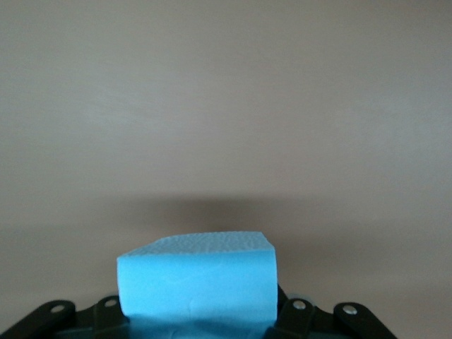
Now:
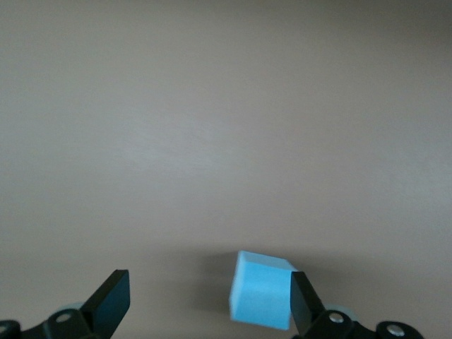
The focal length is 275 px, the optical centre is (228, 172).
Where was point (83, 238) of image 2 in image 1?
[45, 232]
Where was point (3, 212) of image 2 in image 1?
out of view
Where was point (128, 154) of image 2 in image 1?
[91, 122]
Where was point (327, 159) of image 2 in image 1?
[330, 117]
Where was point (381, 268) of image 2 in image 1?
[382, 229]
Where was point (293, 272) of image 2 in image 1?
on the gripper
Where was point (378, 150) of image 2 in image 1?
[382, 103]
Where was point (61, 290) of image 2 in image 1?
[25, 297]
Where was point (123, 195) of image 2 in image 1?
[91, 176]
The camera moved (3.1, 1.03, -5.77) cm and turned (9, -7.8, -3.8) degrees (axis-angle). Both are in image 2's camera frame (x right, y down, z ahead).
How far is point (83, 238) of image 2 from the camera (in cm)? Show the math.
Match in image 1: (45, 232)
Lens distortion: small
Without the rotation = (45, 232) rotated by (-9, 7.8, 3.8) degrees = (84, 262)
Parallax in y = 262 - 238 = 24 px
Pixels from centre = 262 - 172 = 90 px
Depth = (focal length * move down - pixels from centre * move ahead) / parallax = (275 * 1.03 - 90 * (-5.77)) / 24 = (283.25 - (-519.3)) / 24 = 802.55 / 24 = 33.4 cm
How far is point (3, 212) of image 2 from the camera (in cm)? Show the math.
Match in image 1: out of view, so can't triangulate
Depth: about 33.5 cm
